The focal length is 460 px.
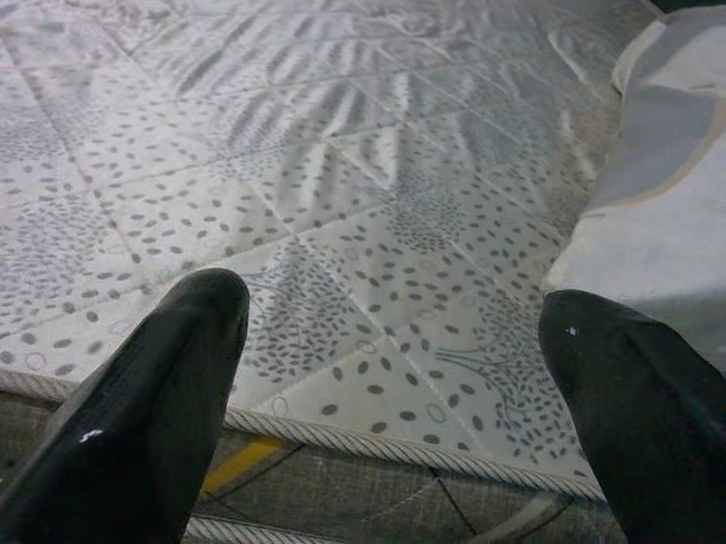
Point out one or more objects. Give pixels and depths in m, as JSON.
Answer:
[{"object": "bare mattress", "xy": [376, 170], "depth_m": 0.398}]

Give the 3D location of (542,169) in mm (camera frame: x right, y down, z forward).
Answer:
(174, -101, 459)

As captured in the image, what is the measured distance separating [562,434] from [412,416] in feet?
0.278

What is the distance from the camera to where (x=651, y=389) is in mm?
66

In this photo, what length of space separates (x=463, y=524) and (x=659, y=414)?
0.663 ft

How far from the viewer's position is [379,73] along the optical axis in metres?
0.544

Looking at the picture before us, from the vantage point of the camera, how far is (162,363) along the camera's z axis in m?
0.065

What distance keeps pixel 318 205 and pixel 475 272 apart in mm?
127

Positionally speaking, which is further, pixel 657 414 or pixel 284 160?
pixel 284 160

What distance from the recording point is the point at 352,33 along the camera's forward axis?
0.616 meters

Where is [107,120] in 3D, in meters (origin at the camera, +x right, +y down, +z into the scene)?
(-0.214, -0.123, 0.378)

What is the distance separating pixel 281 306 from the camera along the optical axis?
277mm

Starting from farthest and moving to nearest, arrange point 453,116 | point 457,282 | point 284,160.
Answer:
point 453,116
point 284,160
point 457,282

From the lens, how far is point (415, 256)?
33.1 centimetres

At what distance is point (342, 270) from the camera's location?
30.8 centimetres

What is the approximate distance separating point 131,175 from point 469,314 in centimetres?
26.0

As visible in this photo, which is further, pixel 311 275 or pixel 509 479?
pixel 311 275

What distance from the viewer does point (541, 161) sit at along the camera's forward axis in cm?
47.1
